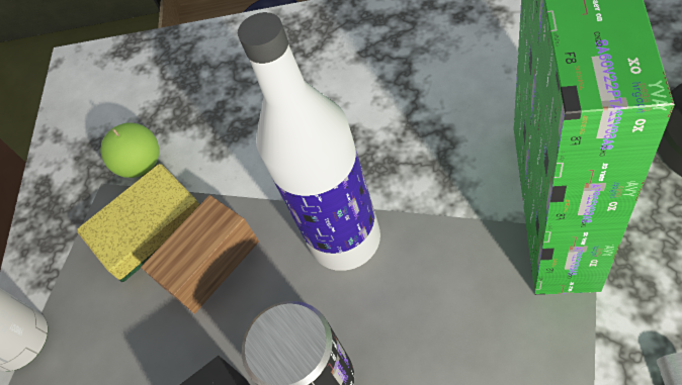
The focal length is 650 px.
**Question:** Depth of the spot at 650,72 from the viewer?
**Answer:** 375 millimetres

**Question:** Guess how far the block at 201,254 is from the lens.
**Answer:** 639 millimetres

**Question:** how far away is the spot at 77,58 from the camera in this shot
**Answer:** 903 millimetres

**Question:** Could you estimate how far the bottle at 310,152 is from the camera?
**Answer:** 493 millimetres

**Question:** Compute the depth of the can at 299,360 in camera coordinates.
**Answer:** 504 millimetres

